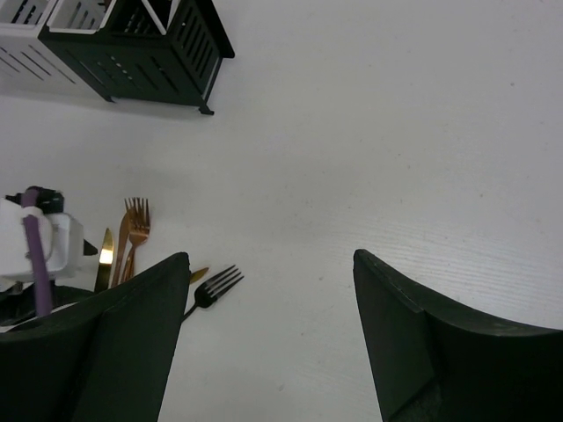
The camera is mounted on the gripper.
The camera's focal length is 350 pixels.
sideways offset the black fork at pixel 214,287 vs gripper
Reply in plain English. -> The left/right displacement of the black fork at pixel 214,287 relative to the tool tip is 74mm to the left.
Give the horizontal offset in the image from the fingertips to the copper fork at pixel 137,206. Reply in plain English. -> The lateral move that lines the hand up with the copper fork at pixel 137,206 is 191mm to the left.
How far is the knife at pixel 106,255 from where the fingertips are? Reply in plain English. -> Straight-line range from the fingertips to the knife at pixel 106,255: 381mm.
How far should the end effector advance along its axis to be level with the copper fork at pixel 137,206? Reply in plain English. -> The fingertips would come level with the copper fork at pixel 137,206 after a forward move of 229mm.
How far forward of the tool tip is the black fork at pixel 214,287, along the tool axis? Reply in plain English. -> The gripper's remaining advance to be level with the black fork at pixel 214,287 is 112mm.
